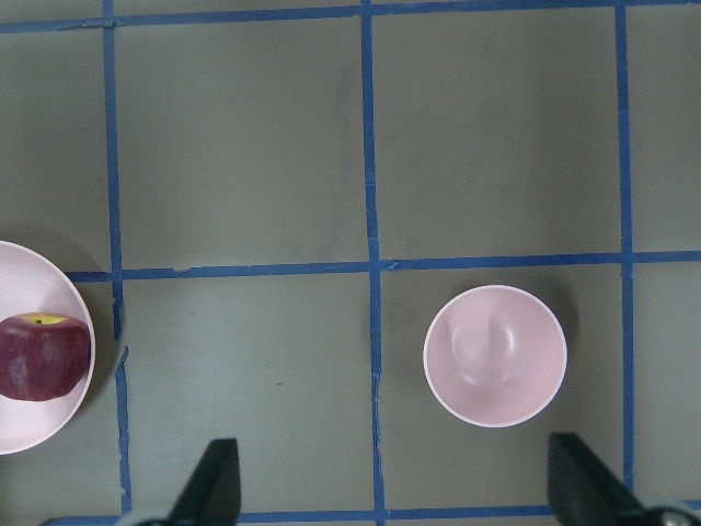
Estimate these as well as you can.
the spot at pixel <616, 29> distance to camera (millimeters): 461
measured distance the spot at pixel <536, 35> to the spot at pixel <423, 448> (millimeters): 396
distance between the spot at pixel <461, 431> and the spot at pixel <431, 509> (millimeters): 80
the spot at pixel <431, 509> distance from viewpoint (millimeters): 481
